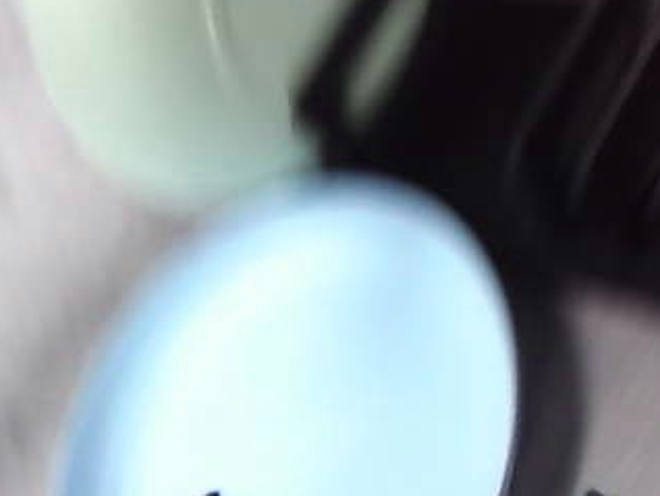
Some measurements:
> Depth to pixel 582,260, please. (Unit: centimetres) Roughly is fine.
roughly 29 centimetres
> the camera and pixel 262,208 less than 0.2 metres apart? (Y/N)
N
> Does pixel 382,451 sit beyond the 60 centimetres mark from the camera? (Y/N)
N
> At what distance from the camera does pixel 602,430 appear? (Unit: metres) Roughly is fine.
roughly 0.28 metres
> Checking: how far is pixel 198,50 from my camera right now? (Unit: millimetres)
roughly 279 millimetres
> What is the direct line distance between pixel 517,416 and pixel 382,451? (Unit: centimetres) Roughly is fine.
roughly 5 centimetres
